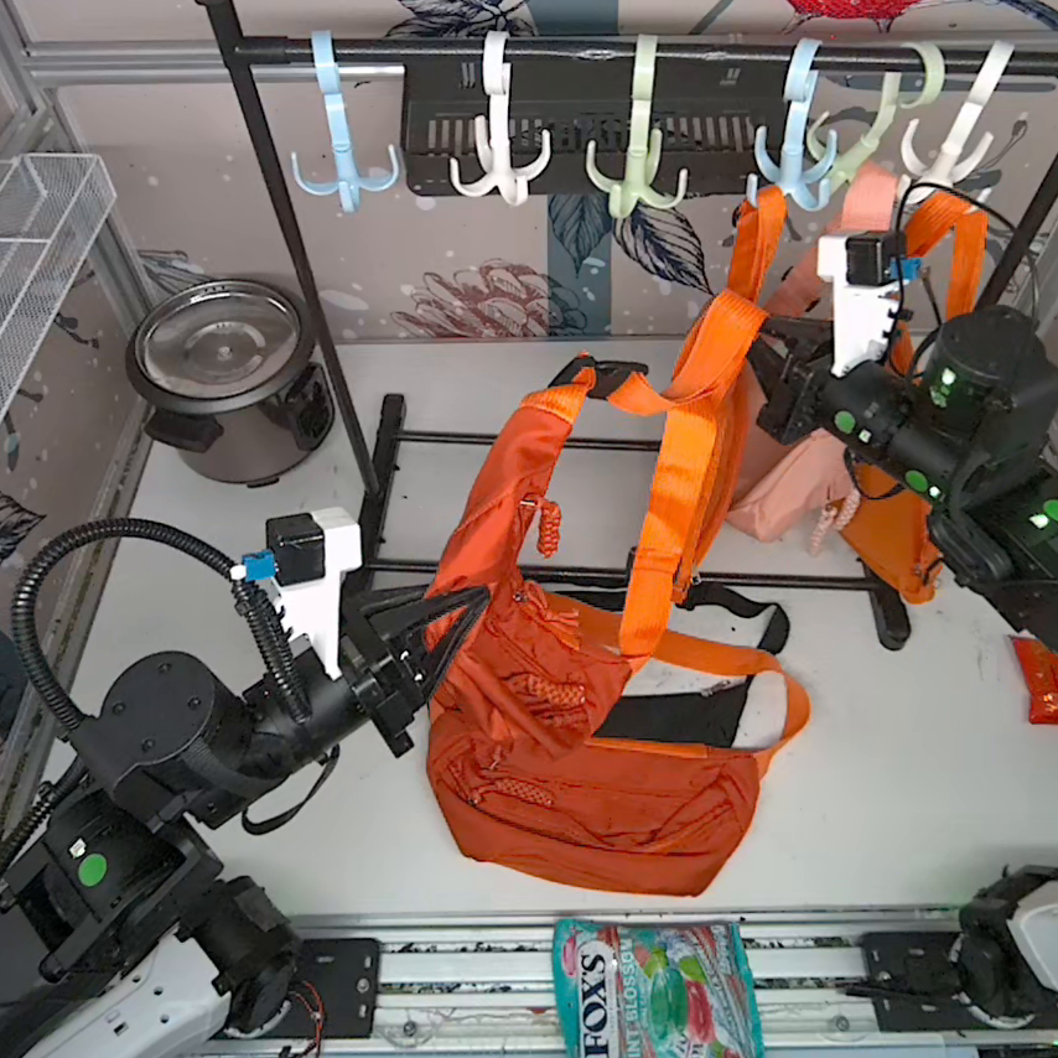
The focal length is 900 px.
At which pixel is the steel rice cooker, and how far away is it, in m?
(229, 377), 0.984 m
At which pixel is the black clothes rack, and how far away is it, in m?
(1037, 40), 0.936 m
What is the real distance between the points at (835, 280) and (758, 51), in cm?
17.0
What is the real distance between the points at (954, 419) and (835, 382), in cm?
9.4
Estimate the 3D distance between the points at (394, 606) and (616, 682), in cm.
24.1
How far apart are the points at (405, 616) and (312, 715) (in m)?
0.075
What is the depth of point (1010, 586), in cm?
51.3
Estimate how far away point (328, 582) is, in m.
0.504
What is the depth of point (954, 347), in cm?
51.1
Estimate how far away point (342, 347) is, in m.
1.262
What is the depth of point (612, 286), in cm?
122.2
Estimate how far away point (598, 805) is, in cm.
83.0
